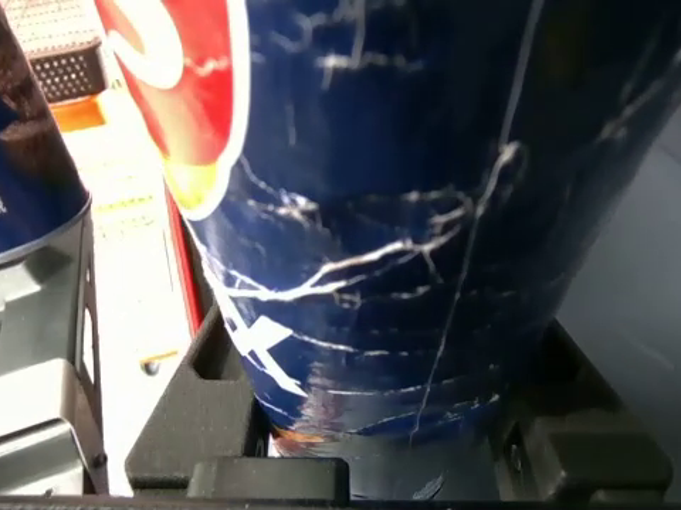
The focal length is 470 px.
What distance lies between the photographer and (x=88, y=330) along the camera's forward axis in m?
0.402

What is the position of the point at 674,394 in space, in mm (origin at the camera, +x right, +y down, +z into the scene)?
(144, 60, 198)

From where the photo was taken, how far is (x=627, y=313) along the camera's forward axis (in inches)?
8.77

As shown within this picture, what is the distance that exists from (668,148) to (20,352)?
0.489 meters

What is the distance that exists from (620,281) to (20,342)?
1.404 feet

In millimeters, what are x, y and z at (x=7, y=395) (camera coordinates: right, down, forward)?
(-246, 104, 339)

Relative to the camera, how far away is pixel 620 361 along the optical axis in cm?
20.8

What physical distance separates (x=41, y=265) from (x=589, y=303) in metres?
0.436

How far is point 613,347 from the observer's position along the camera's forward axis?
21.2 cm

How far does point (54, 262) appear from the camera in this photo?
0.420 m

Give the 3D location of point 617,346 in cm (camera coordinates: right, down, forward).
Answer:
(12.8, 4.2, 21.3)

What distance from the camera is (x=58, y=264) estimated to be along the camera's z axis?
0.420 meters

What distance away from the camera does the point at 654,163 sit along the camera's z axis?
0.285 metres

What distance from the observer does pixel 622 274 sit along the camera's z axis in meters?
0.237

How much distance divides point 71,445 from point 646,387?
0.368m

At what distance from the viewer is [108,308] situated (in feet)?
1.420

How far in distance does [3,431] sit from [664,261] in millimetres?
429
